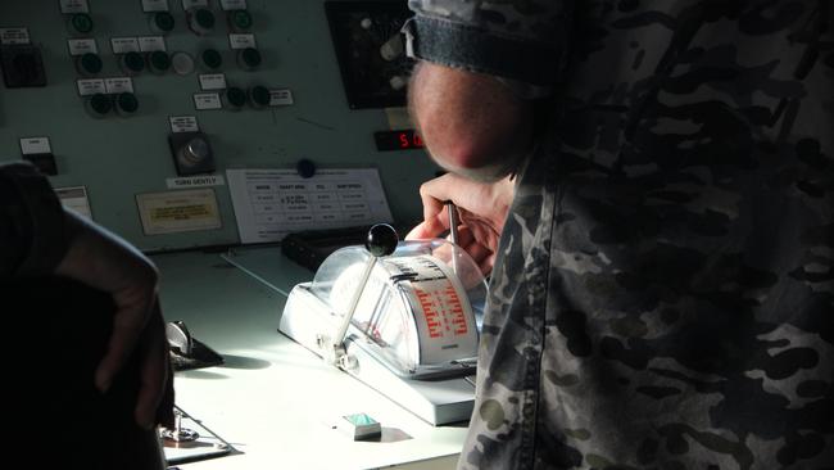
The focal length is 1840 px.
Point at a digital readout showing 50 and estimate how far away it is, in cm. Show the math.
Pixel: (398, 140)
Edges: (374, 138), (422, 140)
Apparent size = √((422 − 374)² + (140 − 138)²) = 48 px
Physical size ≈ 8.3 cm
Distance from the camera = focal length × physical size ÷ apparent size = 1840 × 8.3 ÷ 48 = 318.2 cm
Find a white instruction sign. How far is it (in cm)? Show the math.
Pixel: (304, 200)
Edges: (232, 204), (384, 198)
Apparent size = √((384 − 232)² + (204 − 198)²) = 152 px
Physical size ≈ 24.7 cm
Distance from the camera = focal length × physical size ÷ apparent size = 1840 × 24.7 ÷ 152 = 299.0 cm
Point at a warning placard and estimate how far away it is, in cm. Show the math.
Pixel: (178, 211)
Edges: (139, 212), (218, 209)
Apparent size = √((218 − 139)² + (212 − 209)²) = 79 px
Physical size ≈ 12.7 cm
Distance from the camera = focal length × physical size ÷ apparent size = 1840 × 12.7 ÷ 79 = 295.8 cm
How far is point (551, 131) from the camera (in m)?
1.912
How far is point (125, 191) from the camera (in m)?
2.889
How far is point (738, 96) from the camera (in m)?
1.865
